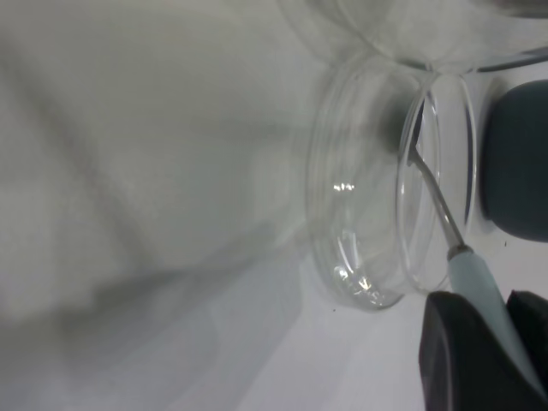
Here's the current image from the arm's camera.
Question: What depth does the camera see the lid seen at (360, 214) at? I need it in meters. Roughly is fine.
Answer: 0.19 m

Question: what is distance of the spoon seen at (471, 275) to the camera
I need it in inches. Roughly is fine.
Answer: 5 in

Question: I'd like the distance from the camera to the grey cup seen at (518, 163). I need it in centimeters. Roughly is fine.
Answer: 29 cm

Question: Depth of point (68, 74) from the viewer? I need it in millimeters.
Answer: 95 mm

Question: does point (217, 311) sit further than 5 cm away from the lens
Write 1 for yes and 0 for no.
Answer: 1

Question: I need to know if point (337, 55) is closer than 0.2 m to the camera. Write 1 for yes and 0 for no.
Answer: 1

